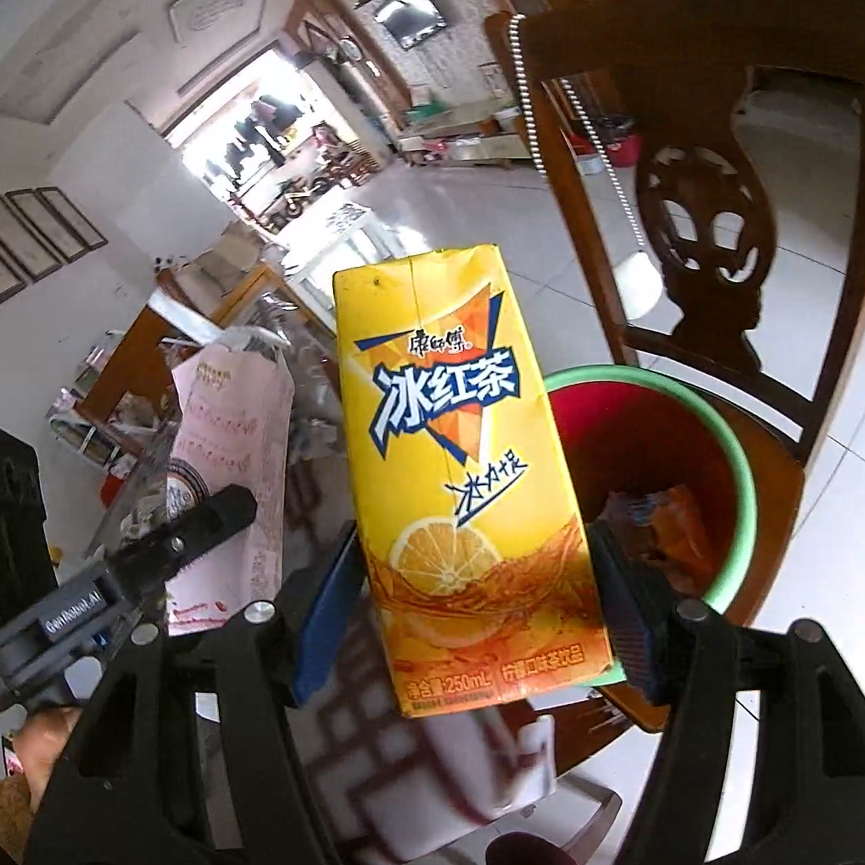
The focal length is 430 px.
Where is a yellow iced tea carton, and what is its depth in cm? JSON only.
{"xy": [481, 579], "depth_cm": 9.7}
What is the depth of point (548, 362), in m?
1.317
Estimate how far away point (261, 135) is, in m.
3.618
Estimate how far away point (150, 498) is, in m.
0.482
